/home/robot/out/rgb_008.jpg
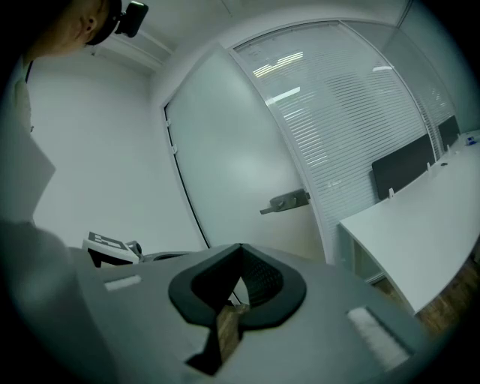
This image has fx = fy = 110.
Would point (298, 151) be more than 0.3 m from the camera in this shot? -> Yep
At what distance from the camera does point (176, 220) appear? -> 0.904 m
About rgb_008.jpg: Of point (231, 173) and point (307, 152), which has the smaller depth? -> Point (307, 152)
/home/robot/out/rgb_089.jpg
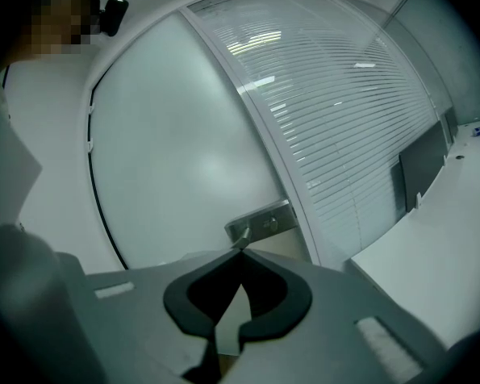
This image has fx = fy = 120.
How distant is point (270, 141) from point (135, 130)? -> 0.522 m
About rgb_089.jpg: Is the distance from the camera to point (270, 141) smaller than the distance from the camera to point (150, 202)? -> Yep
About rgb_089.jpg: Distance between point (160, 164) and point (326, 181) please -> 0.529 m
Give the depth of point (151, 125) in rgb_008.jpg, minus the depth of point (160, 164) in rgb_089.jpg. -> 0.661 m
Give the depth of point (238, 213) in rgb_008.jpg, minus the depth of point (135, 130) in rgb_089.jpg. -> 0.394 m
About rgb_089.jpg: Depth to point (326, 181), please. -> 0.296 m
